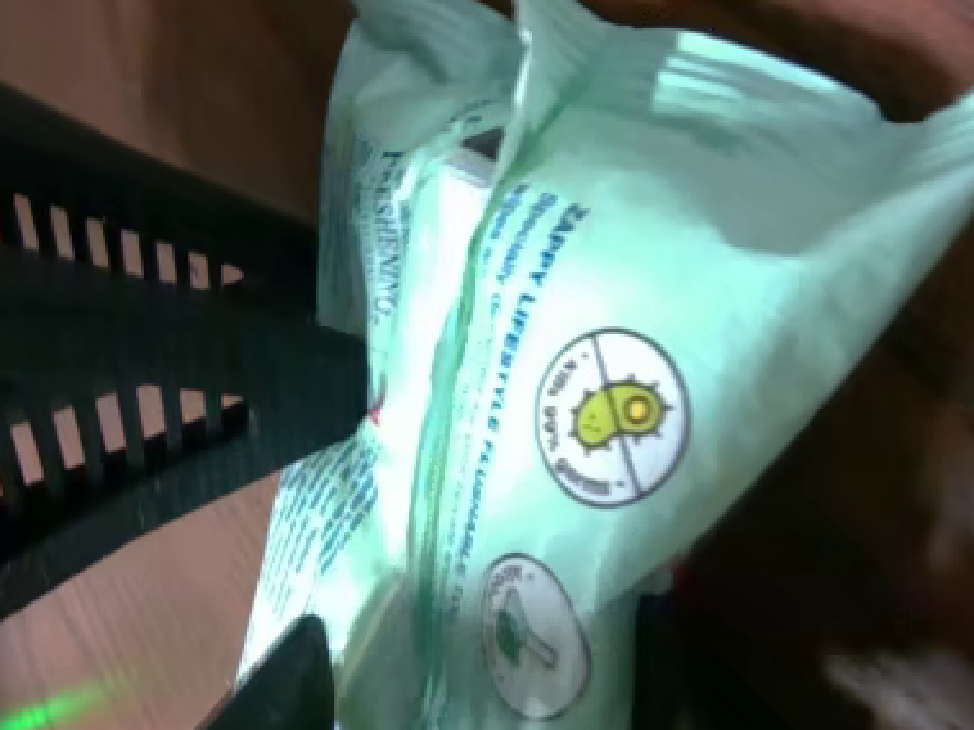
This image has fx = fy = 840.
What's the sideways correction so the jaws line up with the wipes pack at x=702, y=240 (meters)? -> right 0.019m
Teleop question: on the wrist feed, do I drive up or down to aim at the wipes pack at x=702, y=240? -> up
